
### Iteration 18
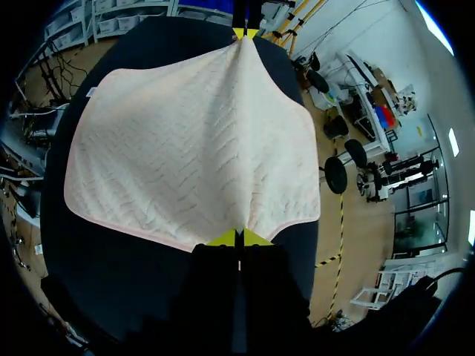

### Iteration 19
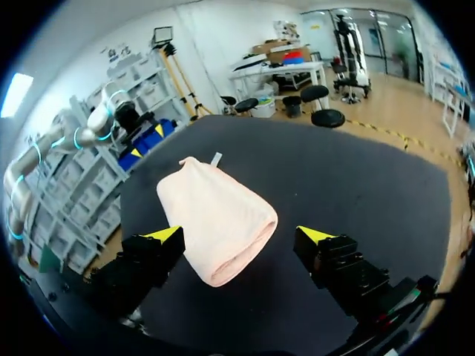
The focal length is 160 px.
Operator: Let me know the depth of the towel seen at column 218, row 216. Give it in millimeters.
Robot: roughly 289mm
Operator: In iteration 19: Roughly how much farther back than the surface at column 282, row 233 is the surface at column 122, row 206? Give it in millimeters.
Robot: roughly 332mm
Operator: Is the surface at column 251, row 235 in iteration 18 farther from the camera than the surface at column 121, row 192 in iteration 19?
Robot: nope
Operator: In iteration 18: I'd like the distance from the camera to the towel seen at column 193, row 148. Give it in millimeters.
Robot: roughly 228mm
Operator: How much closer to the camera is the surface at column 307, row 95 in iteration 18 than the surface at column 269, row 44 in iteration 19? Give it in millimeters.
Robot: 285mm
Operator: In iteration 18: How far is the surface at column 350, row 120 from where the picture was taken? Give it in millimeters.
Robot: roughly 1977mm
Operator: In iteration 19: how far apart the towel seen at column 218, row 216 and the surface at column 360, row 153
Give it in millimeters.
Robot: roughly 351mm
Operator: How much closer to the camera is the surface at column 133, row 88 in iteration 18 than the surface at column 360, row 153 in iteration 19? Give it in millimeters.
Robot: 69mm
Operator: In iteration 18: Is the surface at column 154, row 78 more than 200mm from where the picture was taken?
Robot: yep
